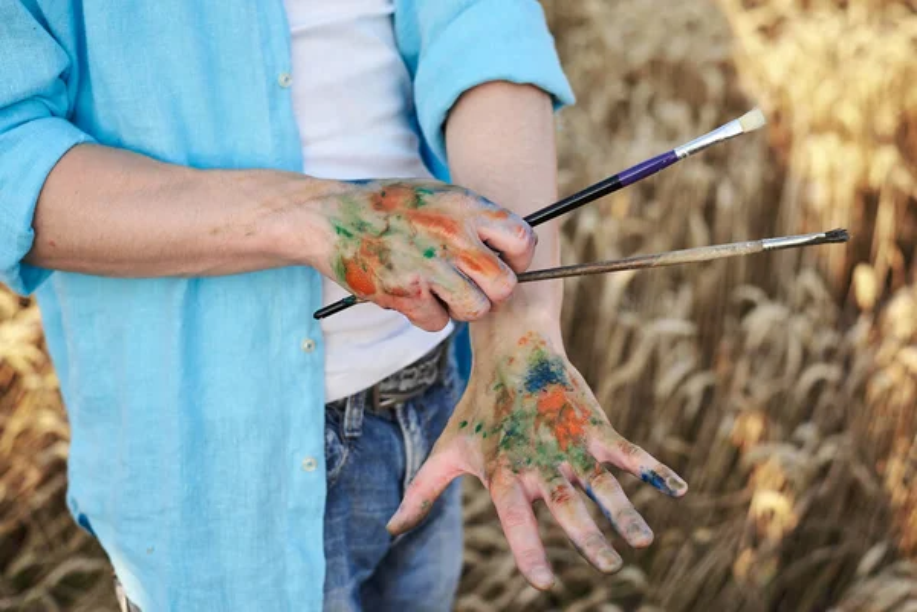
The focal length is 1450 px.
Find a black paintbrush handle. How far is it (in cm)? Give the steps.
Pixel: (531, 221)
Opposite edges: (314, 315), (619, 181)
Apparent span = √((619 - 314)² + (315 - 181)²) = 333 px
Real span ≈ 20.5 cm
Distance = focal length · real span / apparent span = 1450 · 20.5 / 333 = 89.3 cm
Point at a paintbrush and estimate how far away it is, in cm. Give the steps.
Pixel: (613, 182)
Opposite edges: (317, 317), (763, 115)
Apparent span = √((763 - 317)² + (317 - 115)²) = 490 px
Real span ≈ 29.9 cm
Distance = focal length · real span / apparent span = 1450 · 29.9 / 490 = 88.5 cm
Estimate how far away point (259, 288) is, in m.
0.92
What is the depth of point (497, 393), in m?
0.89
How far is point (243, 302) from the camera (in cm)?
91.3
